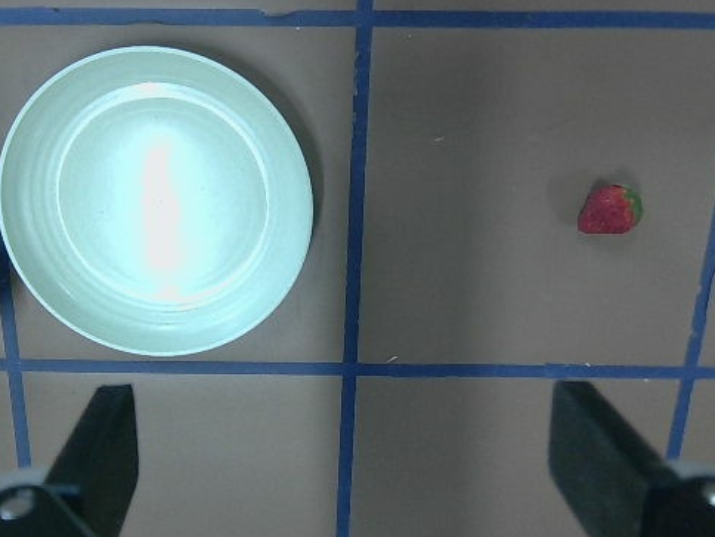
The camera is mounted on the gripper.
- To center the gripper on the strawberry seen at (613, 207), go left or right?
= right
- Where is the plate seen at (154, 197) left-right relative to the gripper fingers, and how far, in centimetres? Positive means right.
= -10.8
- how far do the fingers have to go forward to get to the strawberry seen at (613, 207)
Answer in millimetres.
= 278
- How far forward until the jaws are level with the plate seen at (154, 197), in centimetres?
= 29.2
